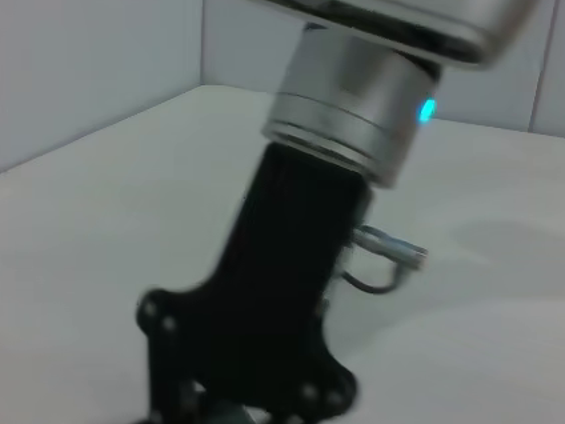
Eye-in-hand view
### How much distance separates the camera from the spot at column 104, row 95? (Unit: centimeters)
79.7

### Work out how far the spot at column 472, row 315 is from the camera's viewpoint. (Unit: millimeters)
516

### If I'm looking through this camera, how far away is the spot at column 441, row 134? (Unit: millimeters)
879

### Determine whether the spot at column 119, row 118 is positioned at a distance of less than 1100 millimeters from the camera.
yes

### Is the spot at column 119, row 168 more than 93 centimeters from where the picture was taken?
no

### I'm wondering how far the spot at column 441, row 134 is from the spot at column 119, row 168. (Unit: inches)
14.2

